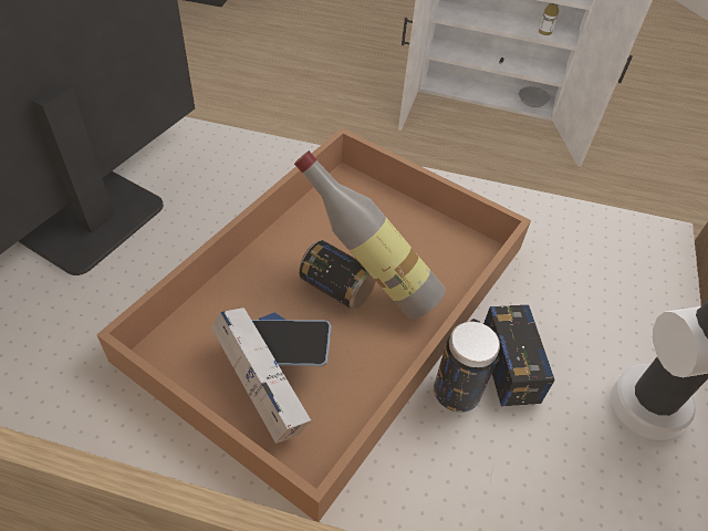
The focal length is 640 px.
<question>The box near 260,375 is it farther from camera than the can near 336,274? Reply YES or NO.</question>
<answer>NO</answer>
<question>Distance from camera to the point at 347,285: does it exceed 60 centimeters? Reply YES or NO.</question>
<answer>YES</answer>
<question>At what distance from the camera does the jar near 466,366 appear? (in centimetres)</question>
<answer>85.8</answer>
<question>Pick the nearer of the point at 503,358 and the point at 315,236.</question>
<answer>point at 503,358</answer>
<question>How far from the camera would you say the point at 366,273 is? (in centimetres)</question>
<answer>101.2</answer>
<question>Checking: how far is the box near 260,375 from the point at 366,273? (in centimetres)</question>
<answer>24.2</answer>
